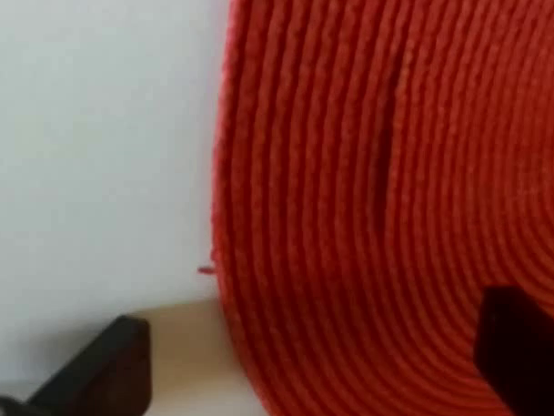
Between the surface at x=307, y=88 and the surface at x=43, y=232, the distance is 5.9 centimeters.
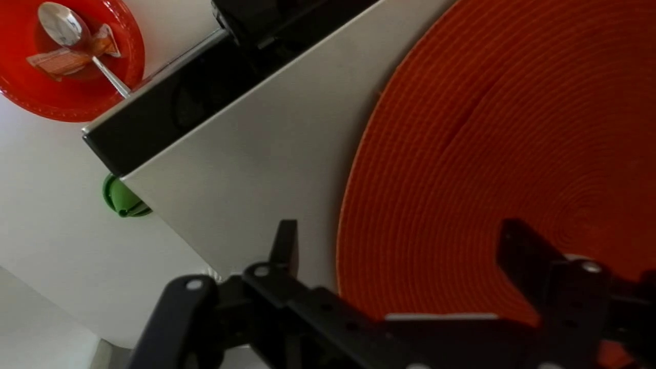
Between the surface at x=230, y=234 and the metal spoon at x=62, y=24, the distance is 31.0 centimeters.
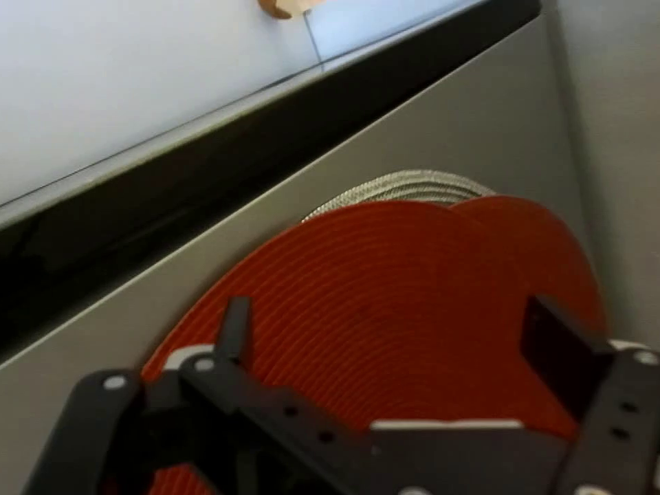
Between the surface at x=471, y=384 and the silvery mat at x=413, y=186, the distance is 13.7 centimeters.
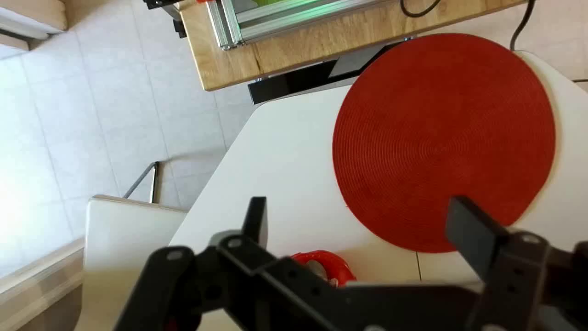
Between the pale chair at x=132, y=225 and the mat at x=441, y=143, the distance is 71.7 centimeters.
